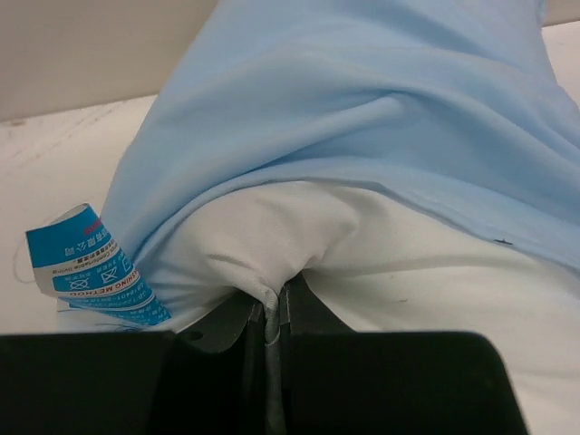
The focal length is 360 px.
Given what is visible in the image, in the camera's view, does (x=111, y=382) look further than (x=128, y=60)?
No

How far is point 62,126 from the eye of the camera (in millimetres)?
539

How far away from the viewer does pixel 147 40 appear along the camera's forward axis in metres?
0.47

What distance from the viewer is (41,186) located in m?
0.49

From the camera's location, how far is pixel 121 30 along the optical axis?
0.46 metres

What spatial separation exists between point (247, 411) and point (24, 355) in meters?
0.04

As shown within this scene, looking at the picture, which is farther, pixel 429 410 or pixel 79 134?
pixel 79 134

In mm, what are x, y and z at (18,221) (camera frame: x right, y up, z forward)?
(-358, -13, 464)

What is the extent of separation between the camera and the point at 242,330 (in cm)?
7.6

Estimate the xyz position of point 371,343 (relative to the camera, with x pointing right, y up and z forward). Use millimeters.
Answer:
(7, -12, 33)

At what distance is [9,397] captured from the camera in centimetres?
3.0

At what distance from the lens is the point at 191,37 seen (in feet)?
1.54

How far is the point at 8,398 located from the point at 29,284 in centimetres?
48.4

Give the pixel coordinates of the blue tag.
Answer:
[86, 263]

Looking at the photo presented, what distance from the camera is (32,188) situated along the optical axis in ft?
1.60

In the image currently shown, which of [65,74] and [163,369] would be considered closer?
[163,369]
